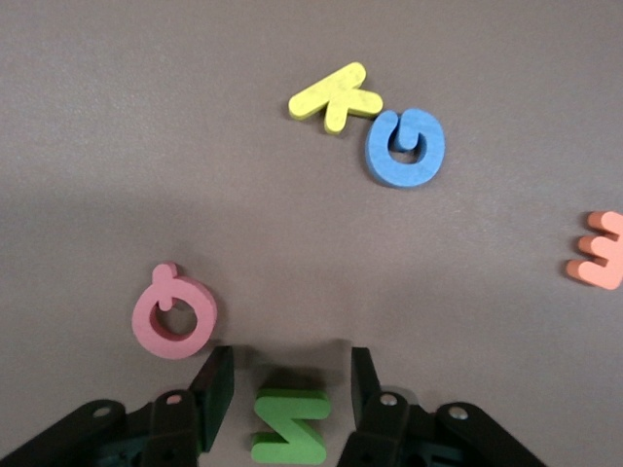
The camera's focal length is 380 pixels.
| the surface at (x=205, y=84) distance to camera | 0.152 m. |
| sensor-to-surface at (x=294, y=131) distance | 0.156 m. |
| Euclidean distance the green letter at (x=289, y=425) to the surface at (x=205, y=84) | 0.145 m. |
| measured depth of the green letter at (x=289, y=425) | 0.157 m. |
